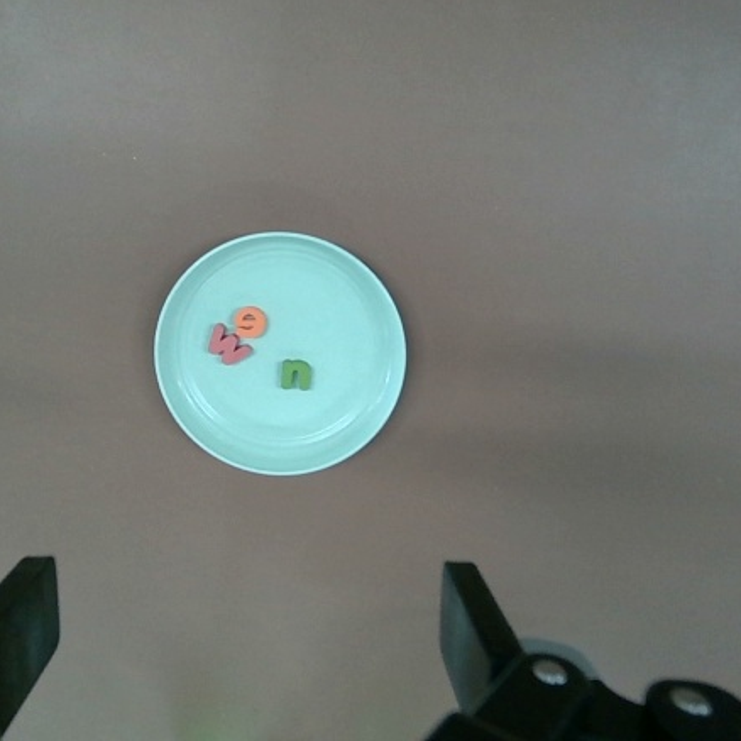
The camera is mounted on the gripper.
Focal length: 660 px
I need to center on the blue plate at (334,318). Shift left or right? Right
The blue plate - up or down from the tool axis in the wrist image? Up
